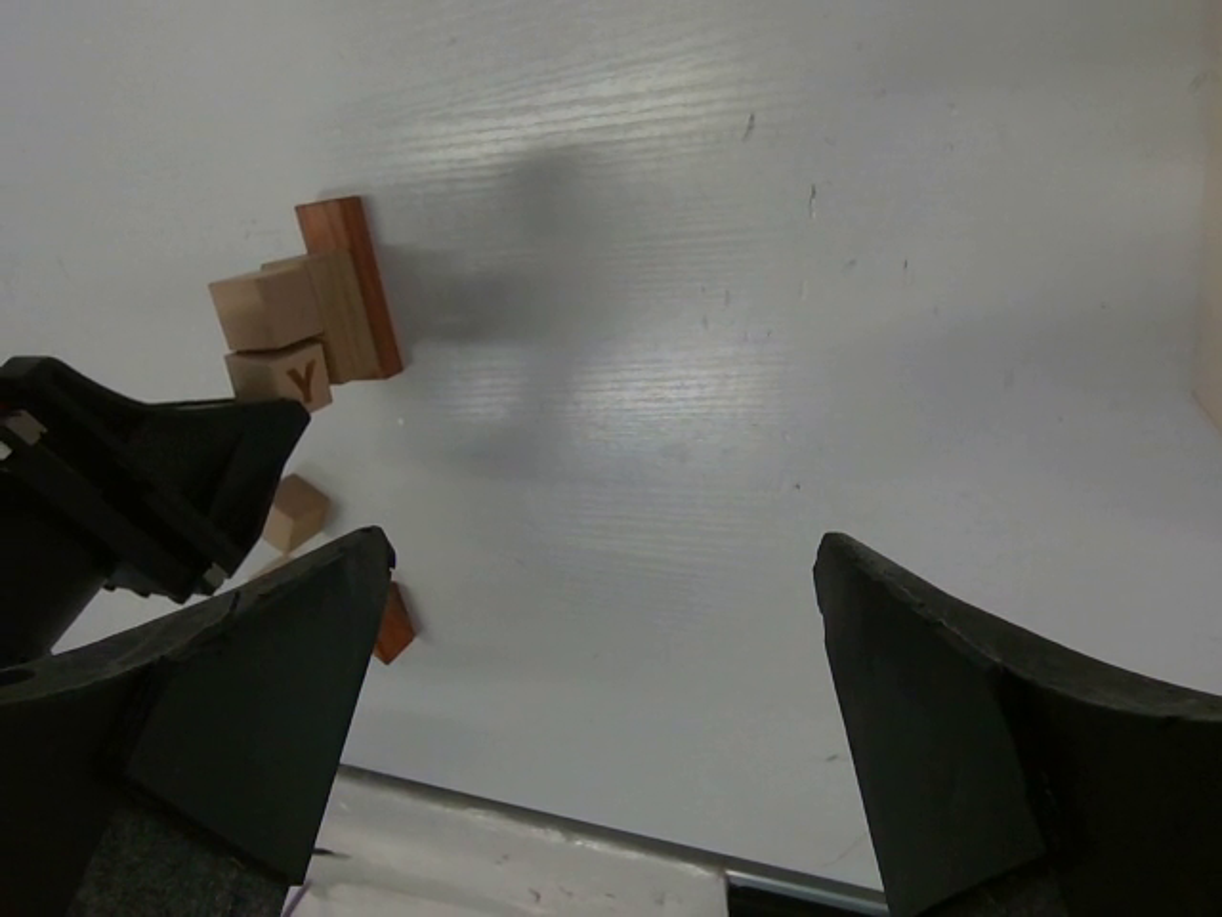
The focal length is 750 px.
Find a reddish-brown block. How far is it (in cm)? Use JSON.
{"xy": [396, 635], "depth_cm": 46.1}
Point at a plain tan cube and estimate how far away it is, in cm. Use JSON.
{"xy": [264, 306], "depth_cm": 31.4}
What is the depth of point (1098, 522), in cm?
29.4
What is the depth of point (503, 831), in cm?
51.7
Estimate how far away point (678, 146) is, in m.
0.30
